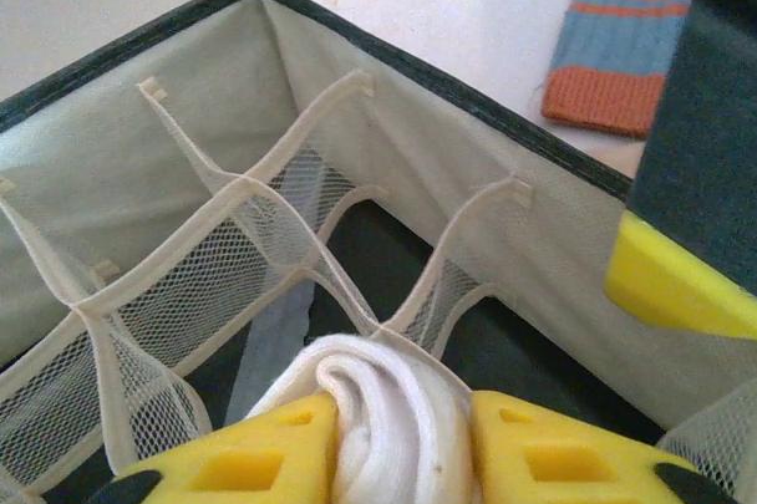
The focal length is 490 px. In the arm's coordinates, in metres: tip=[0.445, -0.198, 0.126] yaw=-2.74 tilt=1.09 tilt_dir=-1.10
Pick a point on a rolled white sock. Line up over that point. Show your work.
Rolled white sock: pixel (387, 378)
Spot straight below the gripper: (407, 417)
Error right in the picture ≈ -0.002 m
Error up in the picture ≈ 0.004 m
Picture right, in the arm's axes = (cos(yaw), sin(yaw)) = (cos(-2.74), sin(-2.74)) = (-0.920, -0.391)
Picture up, in the arm's axes = (-sin(yaw), cos(yaw)) = (0.391, -0.920)
Move = error right · picture right + error up · picture up = -0.002 · (-0.920, -0.391) + 0.004 · (0.391, -0.920) = (0.003, -0.003) m
Target = tip + move = (0.445, -0.198) + (0.003, -0.003) = (0.448, -0.201) m
Distance to move = √(0.003² + (-0.003)²) = 0.004 m
Lined up to begin with (within 0.02 m)? 0.004 < 0.02, so yes
